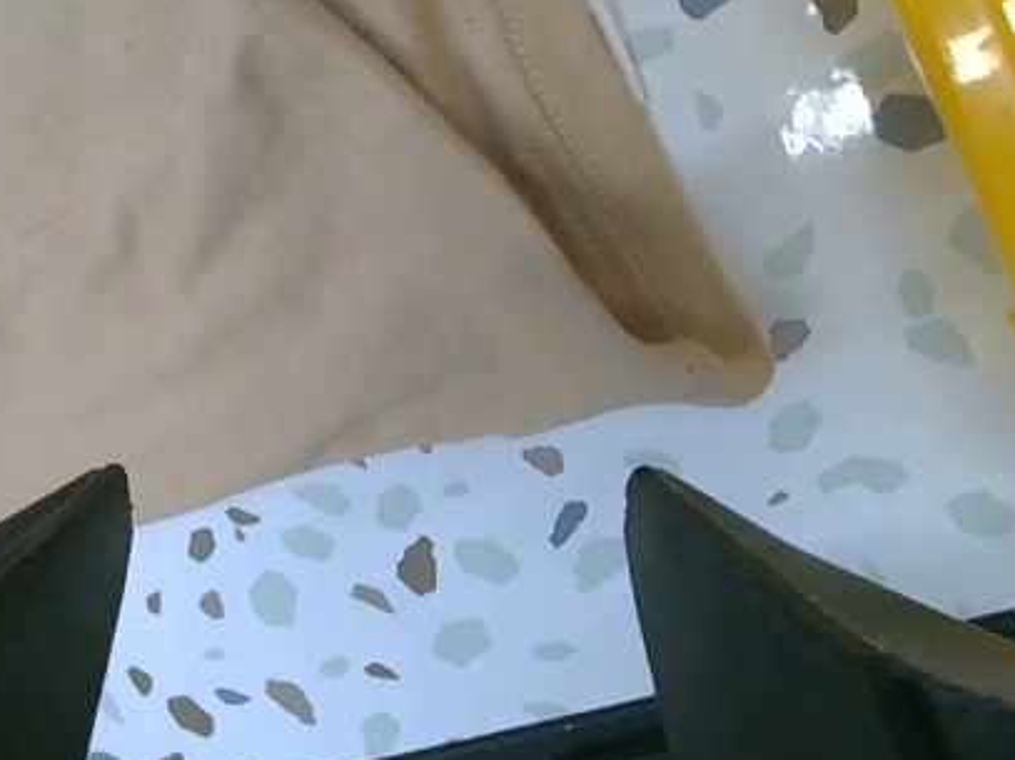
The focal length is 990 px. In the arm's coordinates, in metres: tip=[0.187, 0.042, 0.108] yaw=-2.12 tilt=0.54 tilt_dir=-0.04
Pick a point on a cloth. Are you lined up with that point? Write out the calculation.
Cloth: at (160, 115)
Going straight down, the gripper lands at: (495, 285)
Error right in the picture ≈ -0.085 m
Error up in the picture ≈ 0.037 m
Picture right, in the arm's axes = (cos(yaw), sin(yaw)) = (cos(-2.12), sin(-2.12)) = (-0.522, -0.853)
Picture up, in the arm's axes = (-sin(yaw), cos(yaw)) = (0.853, -0.522)
Move = error right × picture right + error up × picture up = -0.085 × (-0.522, -0.853) + 0.037 × (0.853, -0.522) = (0.076, 0.053) m
New position = tip + move = (0.187, 0.042) + (0.076, 0.053) = (0.263, 0.095) m
Distance to move = √(0.076² + 0.053²) = 0.093 m
Lined up (within 0.02 m)? 0.093 ≥ 0.02, so no
